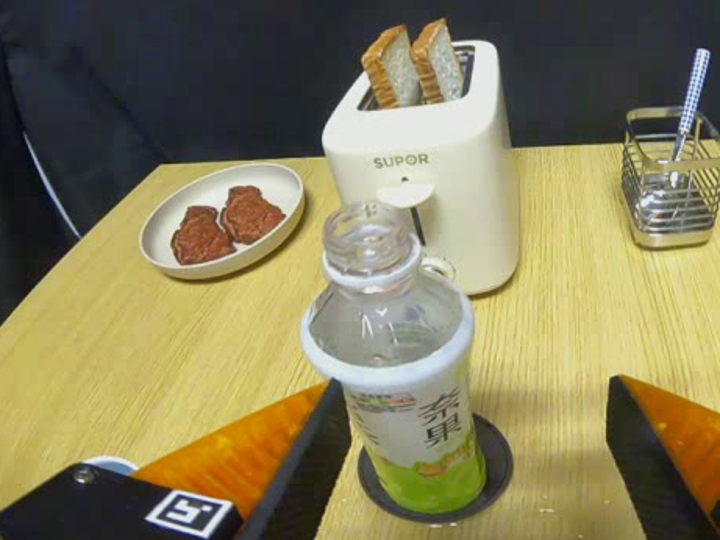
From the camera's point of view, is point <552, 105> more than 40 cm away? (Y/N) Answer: Y
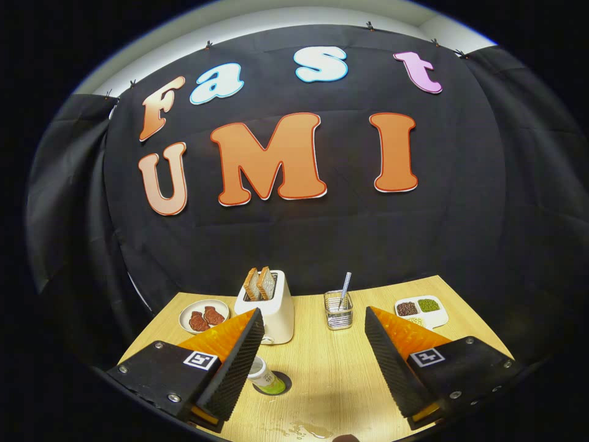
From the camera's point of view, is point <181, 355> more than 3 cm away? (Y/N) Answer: Y
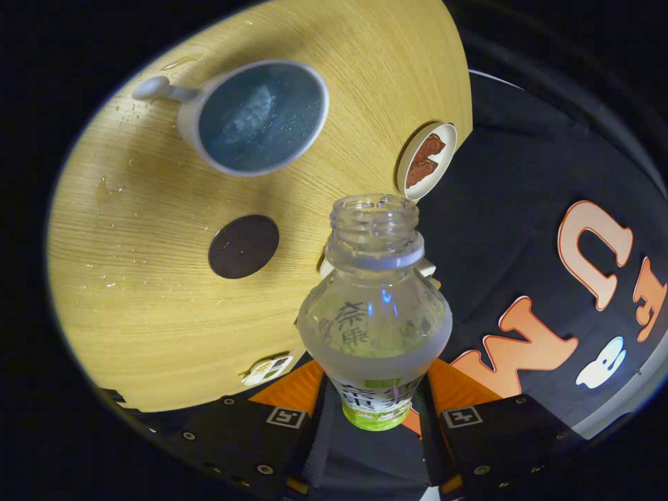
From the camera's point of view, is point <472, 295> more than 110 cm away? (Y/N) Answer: N
